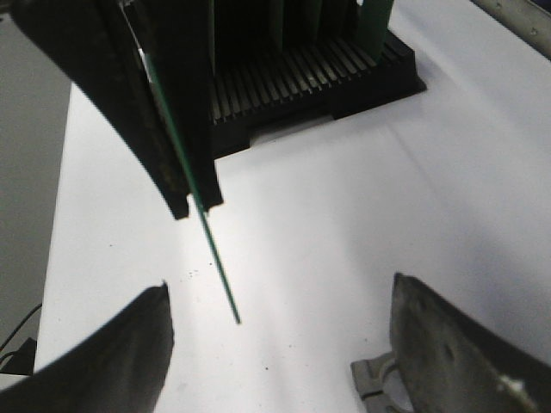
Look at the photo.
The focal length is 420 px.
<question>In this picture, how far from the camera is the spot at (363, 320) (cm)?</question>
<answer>27.5</answer>
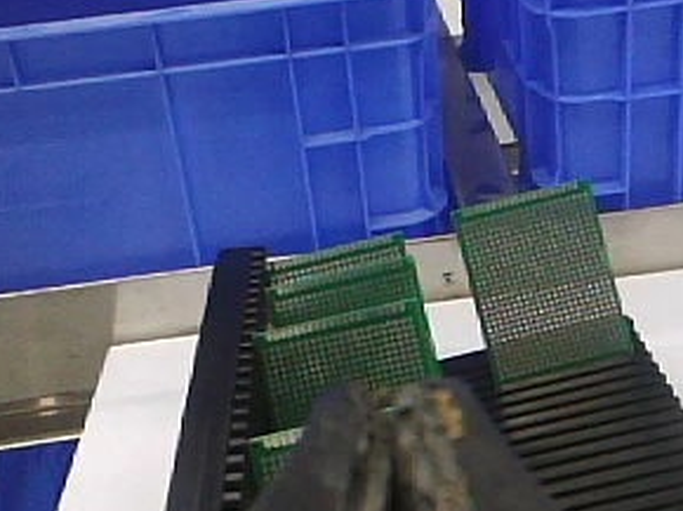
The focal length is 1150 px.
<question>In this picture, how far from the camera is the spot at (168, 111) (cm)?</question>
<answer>58.3</answer>
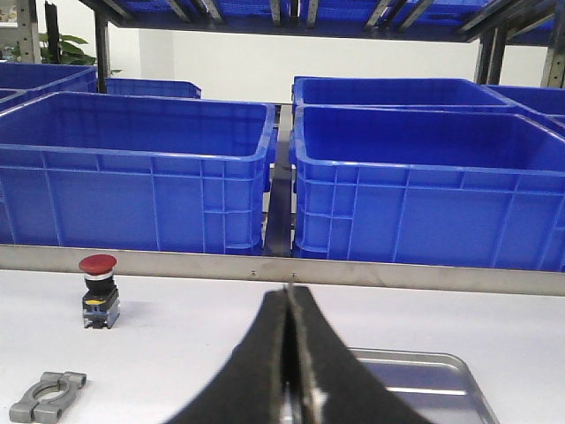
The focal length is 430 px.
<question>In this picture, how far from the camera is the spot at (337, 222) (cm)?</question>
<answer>58.2</answer>
